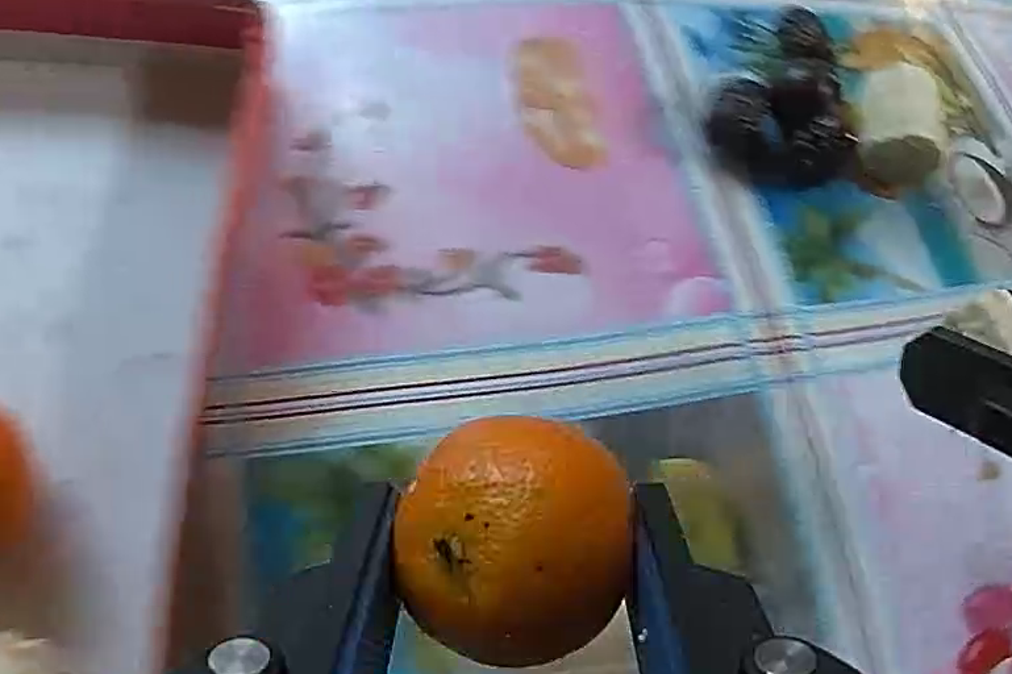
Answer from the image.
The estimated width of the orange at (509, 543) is 3.2 cm.
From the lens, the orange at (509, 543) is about 10.0 cm away.
